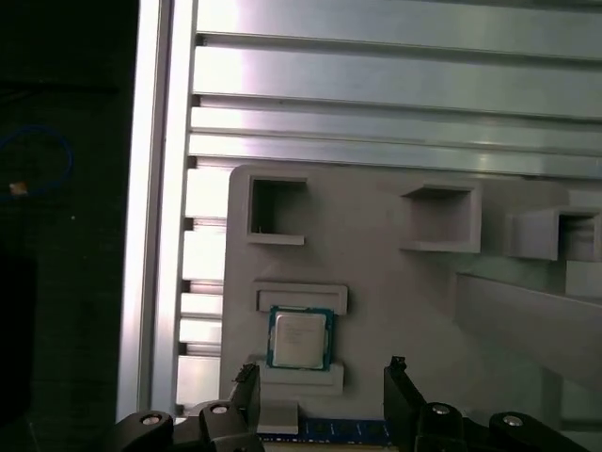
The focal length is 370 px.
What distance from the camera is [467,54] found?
24.6cm

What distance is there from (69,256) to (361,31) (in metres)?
1.121

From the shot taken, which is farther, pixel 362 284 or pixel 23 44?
pixel 23 44

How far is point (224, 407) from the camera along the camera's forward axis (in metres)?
0.111

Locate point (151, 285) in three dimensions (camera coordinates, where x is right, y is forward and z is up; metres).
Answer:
(-0.097, 0.243, -0.036)

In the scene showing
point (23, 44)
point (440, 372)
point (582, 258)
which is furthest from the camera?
point (23, 44)

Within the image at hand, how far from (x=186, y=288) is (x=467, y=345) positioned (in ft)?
0.605

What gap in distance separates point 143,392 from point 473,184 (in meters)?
0.236

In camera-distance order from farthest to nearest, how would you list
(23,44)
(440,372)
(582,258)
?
(23,44)
(440,372)
(582,258)

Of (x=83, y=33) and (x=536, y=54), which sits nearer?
(x=536, y=54)

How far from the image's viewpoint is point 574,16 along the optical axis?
0.806 feet

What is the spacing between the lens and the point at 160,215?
241mm

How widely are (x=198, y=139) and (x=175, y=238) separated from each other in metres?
0.066

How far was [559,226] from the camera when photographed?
0.726ft

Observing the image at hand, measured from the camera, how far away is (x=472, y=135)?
0.245 metres

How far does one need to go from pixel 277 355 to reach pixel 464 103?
0.659 ft

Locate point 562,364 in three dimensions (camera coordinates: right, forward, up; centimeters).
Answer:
(10.0, 13.9, -5.1)

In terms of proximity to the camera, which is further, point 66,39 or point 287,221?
point 66,39

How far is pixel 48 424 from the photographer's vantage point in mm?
1080

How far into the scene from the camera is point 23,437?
108.2 centimetres

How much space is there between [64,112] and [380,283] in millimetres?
1195

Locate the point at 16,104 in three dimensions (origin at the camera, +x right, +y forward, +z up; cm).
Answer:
(-83.3, 108.4, 37.4)

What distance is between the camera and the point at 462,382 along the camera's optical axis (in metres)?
0.236
